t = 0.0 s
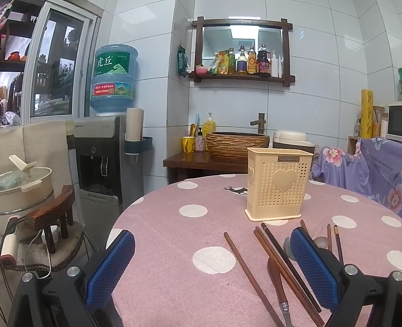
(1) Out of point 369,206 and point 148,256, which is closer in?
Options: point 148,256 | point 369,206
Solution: point 148,256
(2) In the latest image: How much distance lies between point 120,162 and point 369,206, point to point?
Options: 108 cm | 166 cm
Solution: 108 cm
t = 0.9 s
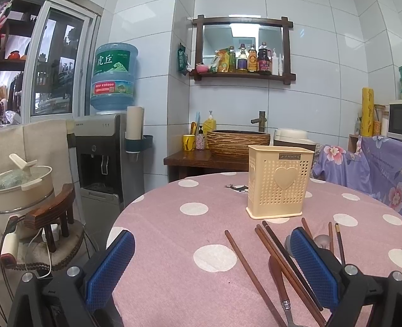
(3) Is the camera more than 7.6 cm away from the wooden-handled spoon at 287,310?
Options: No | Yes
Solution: Yes
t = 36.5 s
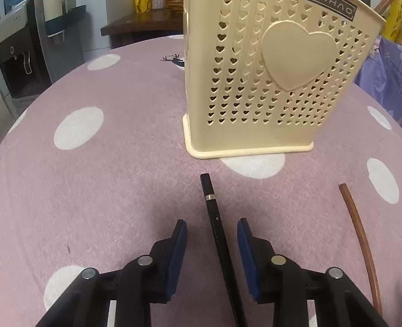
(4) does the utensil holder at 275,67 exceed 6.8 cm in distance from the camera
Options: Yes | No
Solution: Yes
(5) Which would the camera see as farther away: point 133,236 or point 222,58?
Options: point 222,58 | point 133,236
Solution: point 133,236
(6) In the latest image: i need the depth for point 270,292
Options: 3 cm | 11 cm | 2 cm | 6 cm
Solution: 6 cm
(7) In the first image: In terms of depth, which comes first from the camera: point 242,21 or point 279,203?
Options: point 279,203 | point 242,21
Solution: point 279,203
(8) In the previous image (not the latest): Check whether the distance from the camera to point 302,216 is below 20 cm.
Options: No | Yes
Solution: No
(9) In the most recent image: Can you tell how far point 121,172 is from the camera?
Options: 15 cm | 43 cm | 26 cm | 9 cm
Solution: 15 cm
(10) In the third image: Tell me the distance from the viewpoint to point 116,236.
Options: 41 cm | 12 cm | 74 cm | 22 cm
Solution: 12 cm
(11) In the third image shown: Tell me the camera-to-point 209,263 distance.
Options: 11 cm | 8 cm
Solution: 11 cm
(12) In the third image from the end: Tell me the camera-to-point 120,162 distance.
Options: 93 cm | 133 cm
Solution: 93 cm
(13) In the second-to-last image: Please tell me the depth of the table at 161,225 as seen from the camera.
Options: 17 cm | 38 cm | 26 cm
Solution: 38 cm
